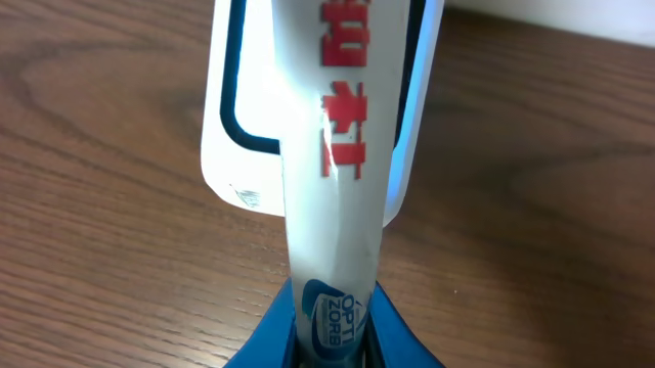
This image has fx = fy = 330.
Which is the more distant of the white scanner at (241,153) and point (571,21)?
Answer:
Point (571,21)
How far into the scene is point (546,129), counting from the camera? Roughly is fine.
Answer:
Approximately 20 centimetres
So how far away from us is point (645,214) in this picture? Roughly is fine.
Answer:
Approximately 20 centimetres
